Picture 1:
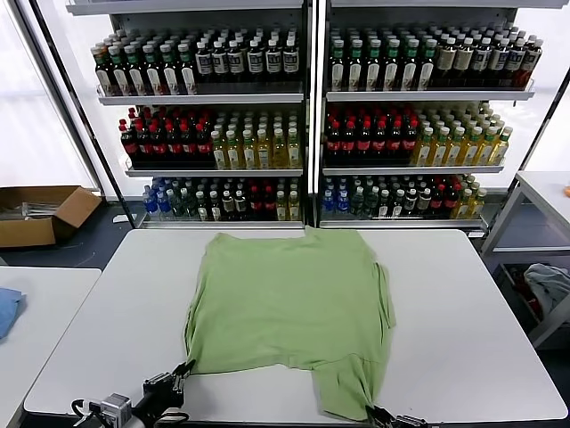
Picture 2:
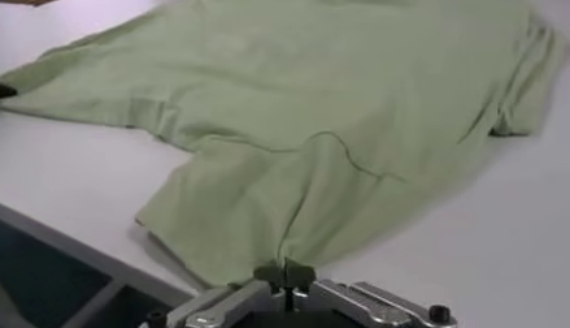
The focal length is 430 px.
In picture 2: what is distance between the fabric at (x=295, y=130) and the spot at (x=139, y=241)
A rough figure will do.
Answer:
around 148 mm
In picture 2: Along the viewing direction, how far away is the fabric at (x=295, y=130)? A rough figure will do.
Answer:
around 348 mm
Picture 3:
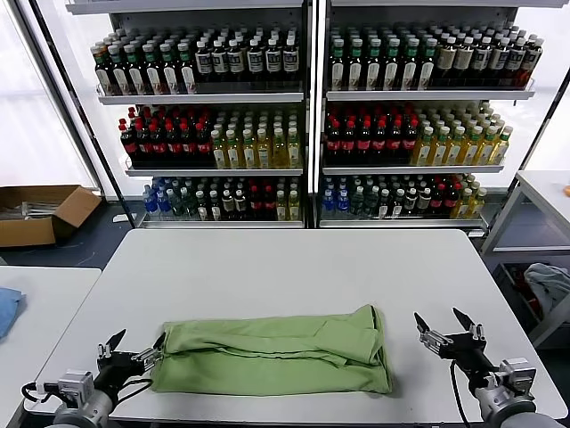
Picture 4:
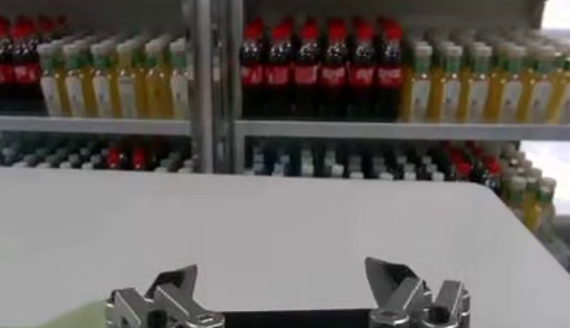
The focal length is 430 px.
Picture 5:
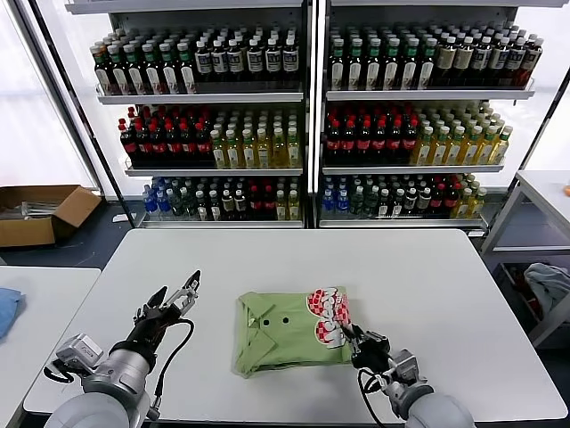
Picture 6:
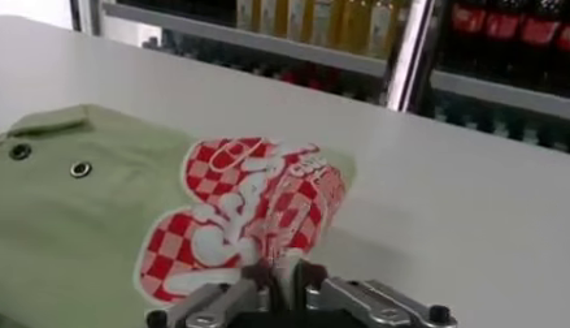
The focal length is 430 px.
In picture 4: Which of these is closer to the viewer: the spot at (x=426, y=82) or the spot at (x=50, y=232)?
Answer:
the spot at (x=50, y=232)
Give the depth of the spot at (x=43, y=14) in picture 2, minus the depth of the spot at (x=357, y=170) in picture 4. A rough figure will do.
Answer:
-431 mm
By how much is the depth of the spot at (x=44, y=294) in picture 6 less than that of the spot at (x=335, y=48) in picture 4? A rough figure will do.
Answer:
860 mm
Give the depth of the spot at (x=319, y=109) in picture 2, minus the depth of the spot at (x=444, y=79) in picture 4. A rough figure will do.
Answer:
-707 mm
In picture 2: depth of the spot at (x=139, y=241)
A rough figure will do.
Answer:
around 268 mm
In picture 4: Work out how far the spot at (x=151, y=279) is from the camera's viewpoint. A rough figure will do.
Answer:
around 407 mm
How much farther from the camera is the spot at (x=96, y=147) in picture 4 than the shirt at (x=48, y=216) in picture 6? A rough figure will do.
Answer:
1095 mm
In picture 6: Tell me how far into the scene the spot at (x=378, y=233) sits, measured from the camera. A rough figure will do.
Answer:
around 329 mm
